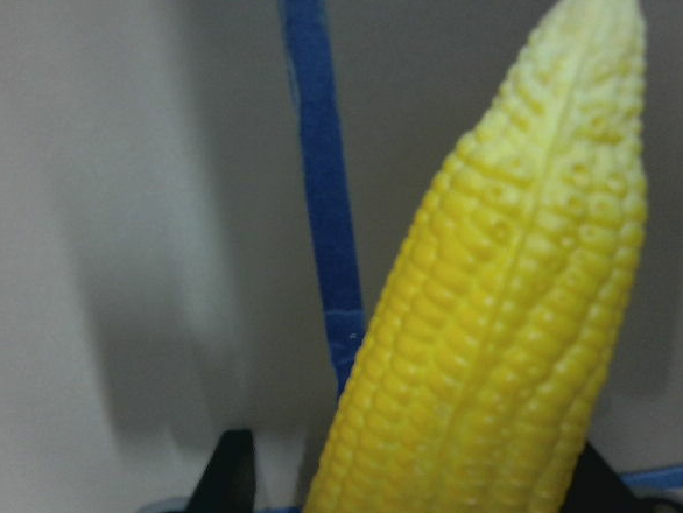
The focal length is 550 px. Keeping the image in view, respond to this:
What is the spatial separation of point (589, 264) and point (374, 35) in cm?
7.1

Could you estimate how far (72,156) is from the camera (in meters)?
0.134

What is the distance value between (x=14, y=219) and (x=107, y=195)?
0.025m

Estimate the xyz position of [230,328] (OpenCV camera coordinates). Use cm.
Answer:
(-3.0, 1.9, 15.0)

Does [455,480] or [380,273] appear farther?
[380,273]

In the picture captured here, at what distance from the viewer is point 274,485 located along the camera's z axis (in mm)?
165

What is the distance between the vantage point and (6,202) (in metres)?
0.138

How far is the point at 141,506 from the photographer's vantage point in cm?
16.8

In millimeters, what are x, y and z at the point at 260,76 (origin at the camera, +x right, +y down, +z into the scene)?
(-19, -42, 128)

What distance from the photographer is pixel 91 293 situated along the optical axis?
146 mm

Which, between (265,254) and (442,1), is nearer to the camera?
(442,1)

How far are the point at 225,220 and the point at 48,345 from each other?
0.200ft

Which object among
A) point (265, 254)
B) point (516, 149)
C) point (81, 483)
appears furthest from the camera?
point (81, 483)

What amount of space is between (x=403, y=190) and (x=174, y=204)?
2.28 inches

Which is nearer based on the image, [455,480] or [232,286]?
[455,480]

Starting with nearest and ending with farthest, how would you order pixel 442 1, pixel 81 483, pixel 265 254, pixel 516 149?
pixel 516 149 → pixel 442 1 → pixel 265 254 → pixel 81 483

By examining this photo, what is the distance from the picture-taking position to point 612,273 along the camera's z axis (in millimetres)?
96

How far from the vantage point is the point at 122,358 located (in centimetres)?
15.3

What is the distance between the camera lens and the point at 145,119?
0.131 m

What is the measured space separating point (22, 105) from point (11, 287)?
0.047 meters

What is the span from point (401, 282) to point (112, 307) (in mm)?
83

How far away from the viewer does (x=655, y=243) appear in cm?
14.3

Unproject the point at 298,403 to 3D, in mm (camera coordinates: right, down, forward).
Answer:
(-12, 42, 157)
